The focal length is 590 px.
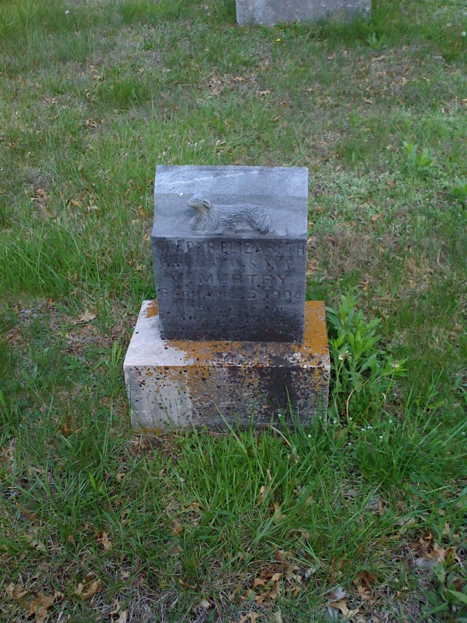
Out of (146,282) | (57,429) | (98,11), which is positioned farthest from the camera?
(98,11)

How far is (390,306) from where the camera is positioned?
11.4 feet

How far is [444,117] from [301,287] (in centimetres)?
377

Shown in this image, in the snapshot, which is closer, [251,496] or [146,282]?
[251,496]

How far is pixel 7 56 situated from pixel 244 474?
6.12 metres

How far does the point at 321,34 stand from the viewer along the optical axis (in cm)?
718

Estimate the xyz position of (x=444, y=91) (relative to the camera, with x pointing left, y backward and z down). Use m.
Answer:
(-2.18, -6.07, -2.28)

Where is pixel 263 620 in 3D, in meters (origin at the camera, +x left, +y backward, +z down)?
(-0.11, -2.16, 1.14)

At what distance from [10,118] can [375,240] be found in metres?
3.62

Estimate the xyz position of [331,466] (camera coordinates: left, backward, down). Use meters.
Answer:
(-0.44, -2.60, 0.69)

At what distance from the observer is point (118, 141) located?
5000mm

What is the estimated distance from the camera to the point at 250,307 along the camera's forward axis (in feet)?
8.88

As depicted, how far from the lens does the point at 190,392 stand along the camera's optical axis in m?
2.77

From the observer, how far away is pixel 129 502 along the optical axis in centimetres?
251

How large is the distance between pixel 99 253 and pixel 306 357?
176cm

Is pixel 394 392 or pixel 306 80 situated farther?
pixel 306 80

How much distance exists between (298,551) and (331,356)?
988 mm

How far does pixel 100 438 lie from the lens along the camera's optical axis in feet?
8.98

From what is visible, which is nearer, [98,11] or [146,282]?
[146,282]

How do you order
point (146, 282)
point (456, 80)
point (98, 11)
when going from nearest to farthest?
point (146, 282) < point (456, 80) < point (98, 11)

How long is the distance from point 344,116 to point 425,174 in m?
1.35

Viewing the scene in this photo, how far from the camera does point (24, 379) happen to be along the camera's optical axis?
3045mm

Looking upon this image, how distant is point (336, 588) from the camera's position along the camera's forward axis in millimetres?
2221
